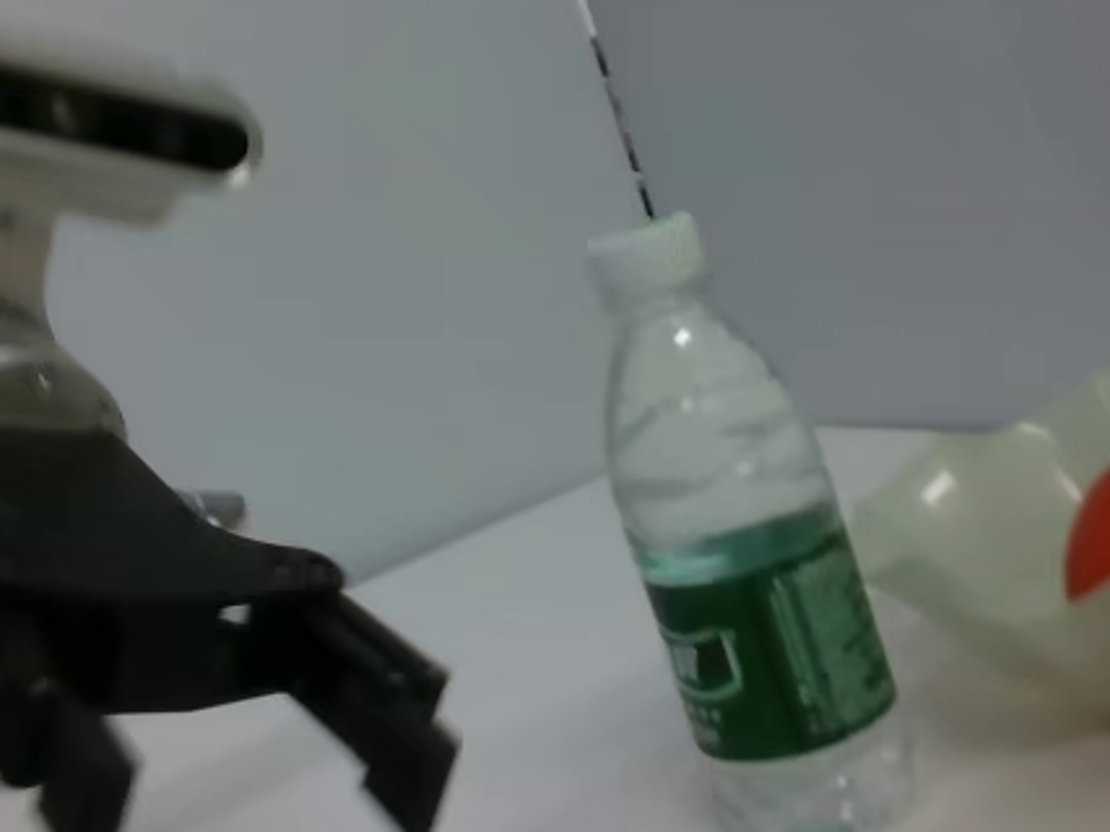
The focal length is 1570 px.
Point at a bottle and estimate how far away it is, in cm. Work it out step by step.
Pixel: (762, 612)
Edge pixels: (638, 567), (837, 500)
Apparent size = √((837 - 638)² + (567 - 500)²) = 210 px
Actual size ≈ 5.9 cm
Depth = focal length · actual size / apparent size = 1570 · 5.9 / 210 = 44.1 cm
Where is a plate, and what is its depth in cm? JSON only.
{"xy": [1009, 557], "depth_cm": 55.3}
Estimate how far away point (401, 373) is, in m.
0.931
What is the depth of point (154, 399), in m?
0.879
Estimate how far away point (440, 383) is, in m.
0.940
